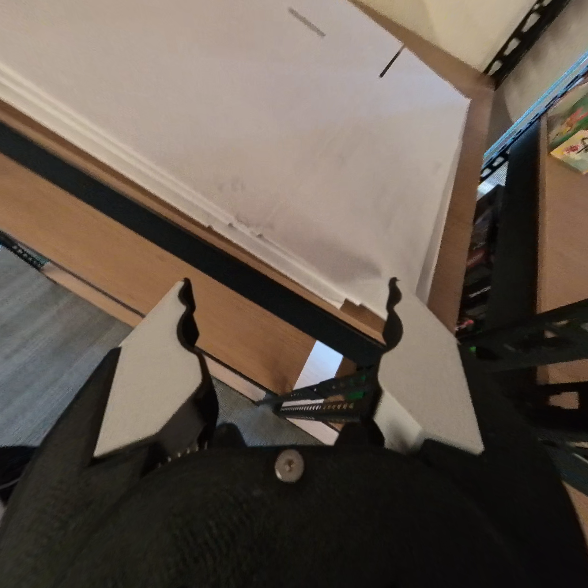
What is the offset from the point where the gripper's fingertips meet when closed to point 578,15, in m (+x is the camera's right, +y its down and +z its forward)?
(0.442, -0.417, 0.228)

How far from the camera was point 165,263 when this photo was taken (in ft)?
2.324

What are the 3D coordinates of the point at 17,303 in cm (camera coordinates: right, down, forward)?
(-129.5, 4.2, 115.5)

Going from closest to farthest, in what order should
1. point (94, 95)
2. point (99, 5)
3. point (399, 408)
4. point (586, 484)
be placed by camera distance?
point (399, 408), point (94, 95), point (99, 5), point (586, 484)

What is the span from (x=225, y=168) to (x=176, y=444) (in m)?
0.144

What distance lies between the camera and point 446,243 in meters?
0.236

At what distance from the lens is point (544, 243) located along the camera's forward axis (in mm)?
276

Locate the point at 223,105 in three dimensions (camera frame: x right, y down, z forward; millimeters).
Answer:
(-48, -127, 166)

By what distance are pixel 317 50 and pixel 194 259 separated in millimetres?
222

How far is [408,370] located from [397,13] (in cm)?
69.6

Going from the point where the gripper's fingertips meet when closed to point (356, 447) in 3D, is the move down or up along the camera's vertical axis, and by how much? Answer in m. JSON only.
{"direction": "down", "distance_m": 0.046}

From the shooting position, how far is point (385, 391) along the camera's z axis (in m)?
0.069

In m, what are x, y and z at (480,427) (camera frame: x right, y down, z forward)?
(0.046, 0.033, 0.060)

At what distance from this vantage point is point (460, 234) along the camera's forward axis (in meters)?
0.247

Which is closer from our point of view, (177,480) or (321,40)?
(177,480)

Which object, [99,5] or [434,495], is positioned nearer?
[434,495]

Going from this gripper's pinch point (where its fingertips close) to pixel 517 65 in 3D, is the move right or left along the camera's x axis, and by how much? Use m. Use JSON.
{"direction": "right", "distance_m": 0.403}

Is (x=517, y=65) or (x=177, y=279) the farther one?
(x=177, y=279)

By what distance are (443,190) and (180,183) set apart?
0.211m

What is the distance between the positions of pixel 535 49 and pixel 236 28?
553 millimetres

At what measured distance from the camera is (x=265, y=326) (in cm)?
70.0

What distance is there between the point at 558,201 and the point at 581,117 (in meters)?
0.148

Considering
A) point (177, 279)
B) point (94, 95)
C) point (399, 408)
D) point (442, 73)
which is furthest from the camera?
point (177, 279)

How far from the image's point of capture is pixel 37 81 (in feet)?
0.428

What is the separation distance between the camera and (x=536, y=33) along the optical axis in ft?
1.288

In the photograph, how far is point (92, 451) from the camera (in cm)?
5.6

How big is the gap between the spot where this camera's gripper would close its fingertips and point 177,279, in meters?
0.637
